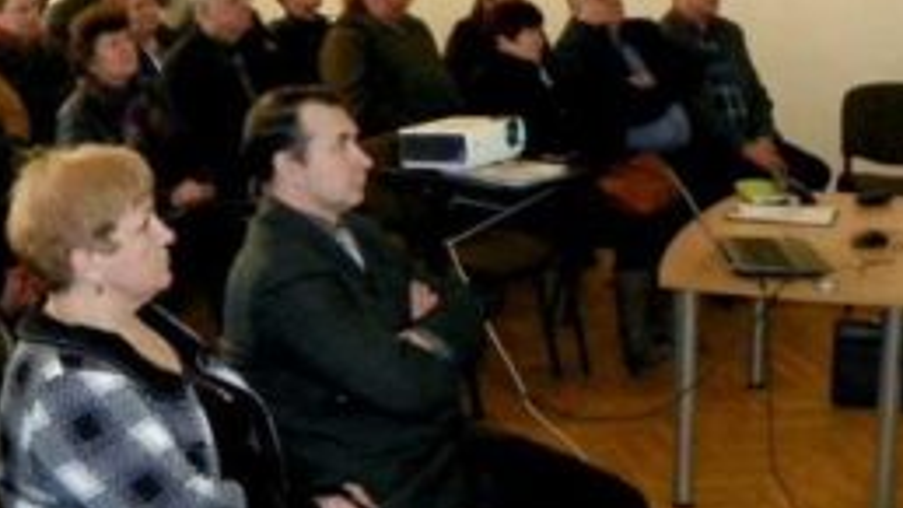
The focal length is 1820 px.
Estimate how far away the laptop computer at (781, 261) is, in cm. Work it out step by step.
Edge pixels: (721, 259), (828, 263)
Physical size ≈ 25.7 cm
Size in the image = √((828 - 721)² + (263 - 259)²) = 107 px
Depth = focal length · physical size / size in the image = 1820 · 25.7 / 107 = 437.1 cm
